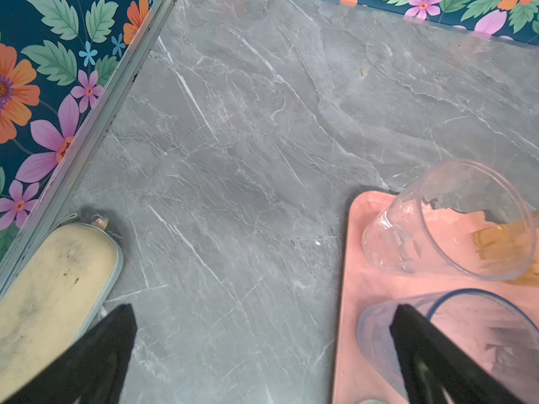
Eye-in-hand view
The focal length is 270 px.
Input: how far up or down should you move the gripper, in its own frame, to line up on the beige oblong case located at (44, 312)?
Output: down 12.2 cm
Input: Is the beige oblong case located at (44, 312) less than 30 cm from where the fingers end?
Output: yes
